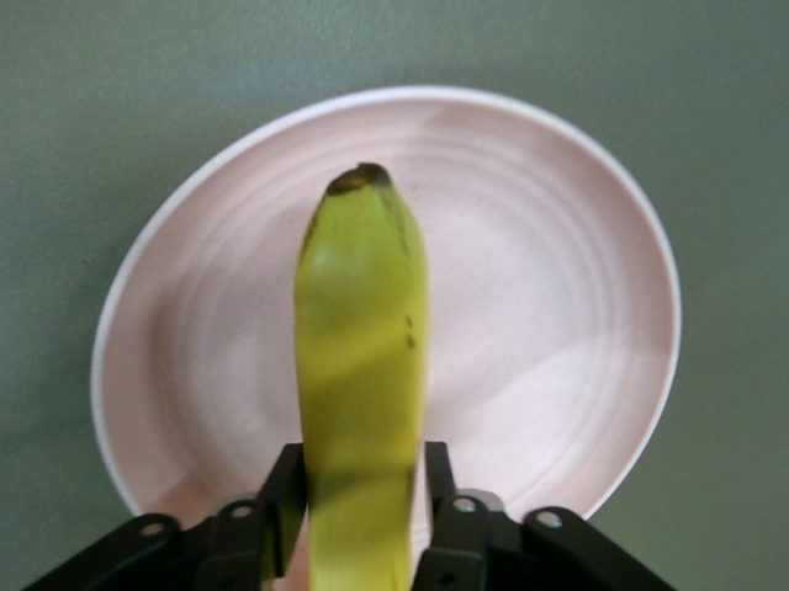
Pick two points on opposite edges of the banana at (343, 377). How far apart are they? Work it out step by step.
Real span ≈ 3.2 cm
Edges: (297, 377), (423, 377)
Span in pixels = 423 − 297 = 126 px
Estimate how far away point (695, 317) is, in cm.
20.1
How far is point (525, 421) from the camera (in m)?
0.19
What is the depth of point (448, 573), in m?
0.09
